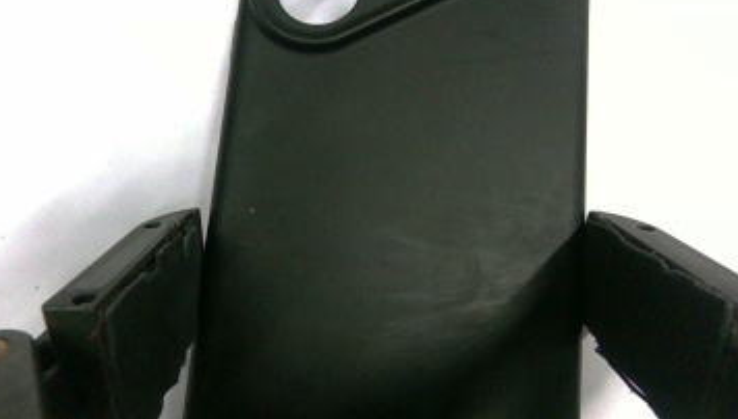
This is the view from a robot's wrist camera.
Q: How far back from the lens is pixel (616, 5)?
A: 11 cm
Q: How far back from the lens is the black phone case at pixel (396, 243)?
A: 9 cm
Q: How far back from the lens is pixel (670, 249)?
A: 7 cm
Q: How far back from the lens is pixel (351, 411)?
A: 8 cm
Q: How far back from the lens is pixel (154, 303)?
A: 7 cm
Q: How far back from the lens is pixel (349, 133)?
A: 9 cm
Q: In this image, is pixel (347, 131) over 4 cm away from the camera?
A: yes
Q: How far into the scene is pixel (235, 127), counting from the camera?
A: 9 cm
